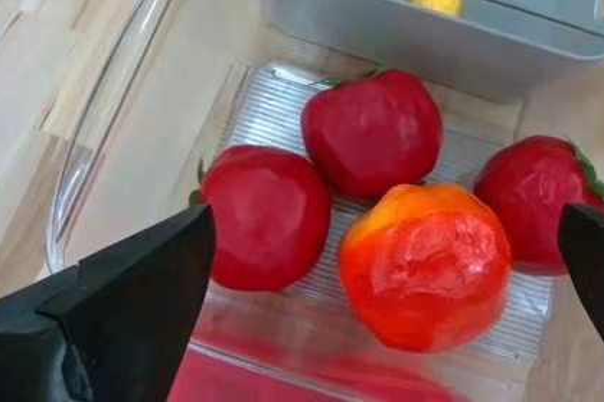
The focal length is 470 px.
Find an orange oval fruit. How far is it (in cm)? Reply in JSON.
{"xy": [424, 248], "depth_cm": 18.4}
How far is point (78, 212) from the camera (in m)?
0.253
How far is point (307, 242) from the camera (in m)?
0.201
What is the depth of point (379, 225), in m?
0.191
